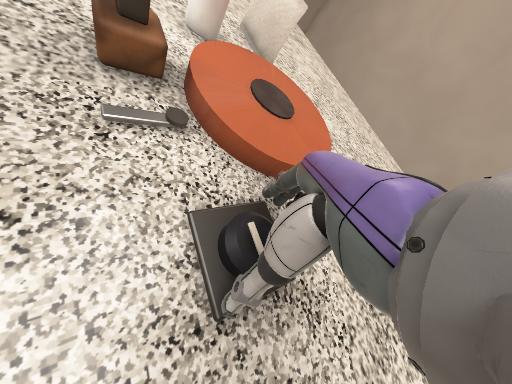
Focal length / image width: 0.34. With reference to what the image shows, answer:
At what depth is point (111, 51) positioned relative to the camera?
213mm

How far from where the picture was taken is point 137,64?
0.233 metres

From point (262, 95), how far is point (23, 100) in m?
0.268

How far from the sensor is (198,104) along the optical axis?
0.815 ft

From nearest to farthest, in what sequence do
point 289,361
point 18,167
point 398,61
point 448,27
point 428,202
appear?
point 428,202 < point 18,167 < point 289,361 < point 448,27 < point 398,61

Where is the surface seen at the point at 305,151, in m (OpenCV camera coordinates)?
(0.079, -0.064, 0.303)

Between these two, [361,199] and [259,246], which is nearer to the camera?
[361,199]

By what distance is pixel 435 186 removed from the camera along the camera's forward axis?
2.53 inches

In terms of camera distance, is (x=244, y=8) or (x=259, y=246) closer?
(x=259, y=246)

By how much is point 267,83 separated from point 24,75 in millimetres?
299

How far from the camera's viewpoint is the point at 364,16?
1.810 meters

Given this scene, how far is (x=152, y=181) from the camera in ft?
0.620

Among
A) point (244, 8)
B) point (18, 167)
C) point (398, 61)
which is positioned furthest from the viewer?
point (398, 61)

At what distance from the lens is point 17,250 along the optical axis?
0.122m

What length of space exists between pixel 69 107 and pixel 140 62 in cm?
9.9

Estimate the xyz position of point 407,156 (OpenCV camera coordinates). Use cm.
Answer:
(130.5, -30.6, 164.6)

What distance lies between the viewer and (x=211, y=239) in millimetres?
183

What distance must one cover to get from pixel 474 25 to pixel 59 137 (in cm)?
227.9

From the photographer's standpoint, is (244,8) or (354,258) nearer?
(354,258)

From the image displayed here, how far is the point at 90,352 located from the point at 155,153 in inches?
6.52

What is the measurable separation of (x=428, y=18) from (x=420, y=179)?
2314mm

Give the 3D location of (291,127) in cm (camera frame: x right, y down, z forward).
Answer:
(5.9, -10.7, 31.7)

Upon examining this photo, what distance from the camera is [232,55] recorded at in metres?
0.333
